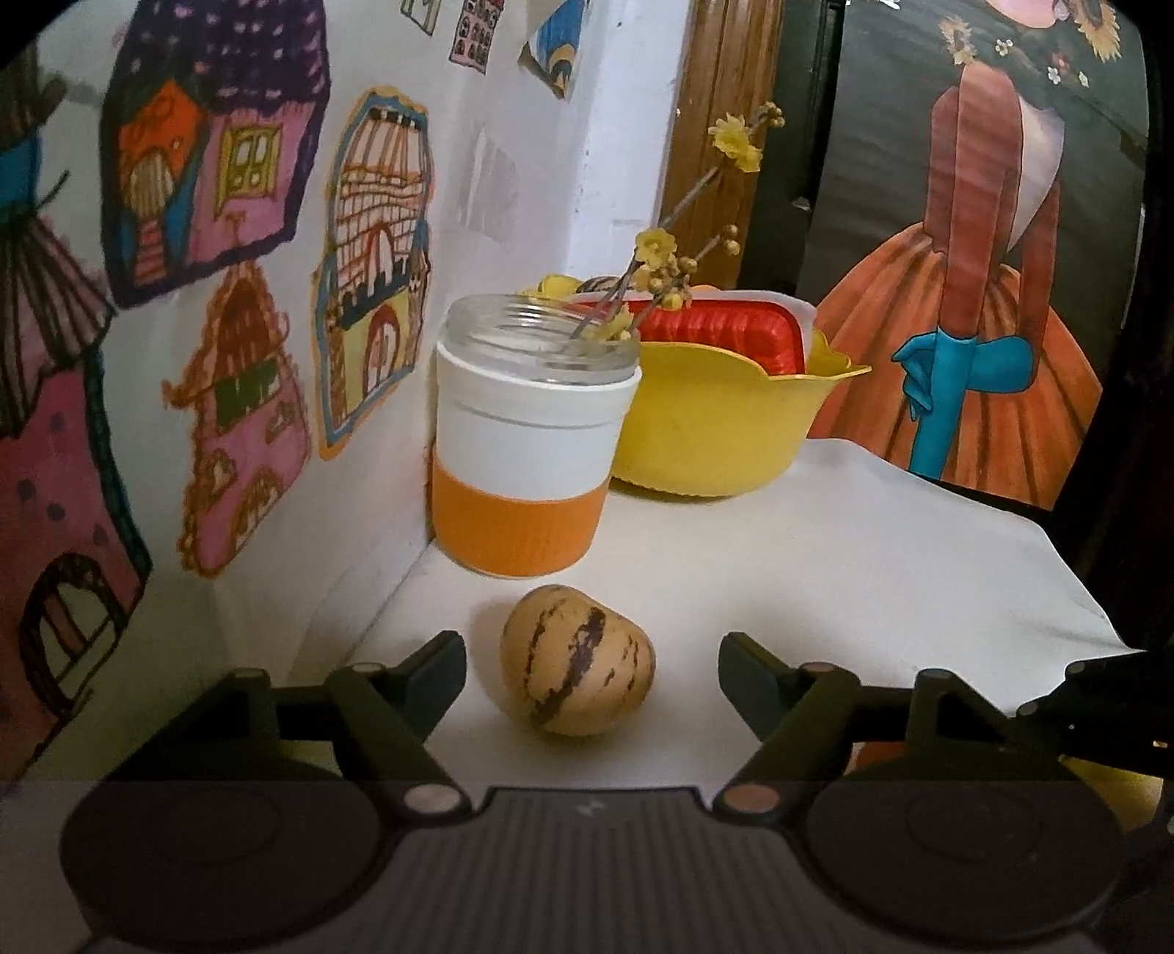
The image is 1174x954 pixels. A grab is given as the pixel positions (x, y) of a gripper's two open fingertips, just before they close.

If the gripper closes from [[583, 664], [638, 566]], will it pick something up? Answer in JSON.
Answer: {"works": false, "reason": "finger_hits_object"}

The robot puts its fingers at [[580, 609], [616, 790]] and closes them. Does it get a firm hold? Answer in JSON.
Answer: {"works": true}

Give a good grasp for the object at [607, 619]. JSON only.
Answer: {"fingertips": [[460, 666], [685, 707]]}

